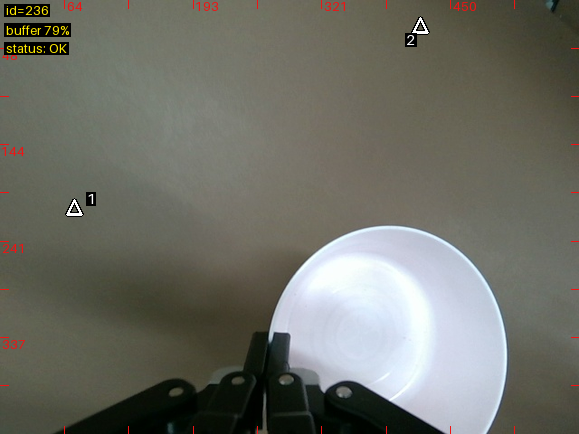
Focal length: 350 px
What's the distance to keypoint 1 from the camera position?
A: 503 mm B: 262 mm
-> B
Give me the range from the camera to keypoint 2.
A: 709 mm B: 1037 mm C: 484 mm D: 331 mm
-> D
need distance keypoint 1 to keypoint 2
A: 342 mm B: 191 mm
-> A
